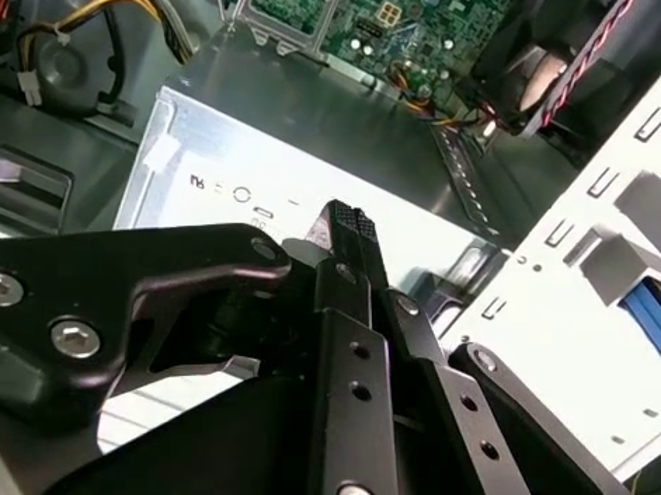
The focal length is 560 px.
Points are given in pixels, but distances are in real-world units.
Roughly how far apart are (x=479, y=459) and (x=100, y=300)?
0.060 metres

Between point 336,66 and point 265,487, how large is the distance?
28.6 cm

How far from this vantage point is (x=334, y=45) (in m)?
0.313

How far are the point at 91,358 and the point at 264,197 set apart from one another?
145 millimetres

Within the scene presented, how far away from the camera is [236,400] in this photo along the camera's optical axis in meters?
0.082

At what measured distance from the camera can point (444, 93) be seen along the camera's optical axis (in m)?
0.328

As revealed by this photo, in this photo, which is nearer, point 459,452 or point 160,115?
point 459,452

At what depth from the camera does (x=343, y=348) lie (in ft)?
0.299

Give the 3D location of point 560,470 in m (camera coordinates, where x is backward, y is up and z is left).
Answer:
(-0.097, -0.039, -0.040)

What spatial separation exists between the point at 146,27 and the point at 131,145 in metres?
0.073

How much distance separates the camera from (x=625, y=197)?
38.0cm

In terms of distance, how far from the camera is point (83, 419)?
0.070 metres

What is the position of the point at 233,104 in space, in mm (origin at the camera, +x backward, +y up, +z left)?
(-207, 53, 36)

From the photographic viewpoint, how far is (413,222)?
215mm

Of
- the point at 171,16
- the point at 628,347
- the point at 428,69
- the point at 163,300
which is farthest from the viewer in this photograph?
the point at 628,347

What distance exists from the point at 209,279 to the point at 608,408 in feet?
1.588

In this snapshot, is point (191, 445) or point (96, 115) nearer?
point (191, 445)

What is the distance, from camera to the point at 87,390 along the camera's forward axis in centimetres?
6.7

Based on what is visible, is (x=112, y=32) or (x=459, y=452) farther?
(x=112, y=32)

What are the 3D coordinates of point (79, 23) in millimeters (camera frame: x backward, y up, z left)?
(-263, 107, 120)

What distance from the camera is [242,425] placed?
0.254 ft

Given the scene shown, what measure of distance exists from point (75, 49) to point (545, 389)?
1.427 feet

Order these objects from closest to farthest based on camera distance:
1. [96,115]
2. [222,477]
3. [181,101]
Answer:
[222,477] < [181,101] < [96,115]
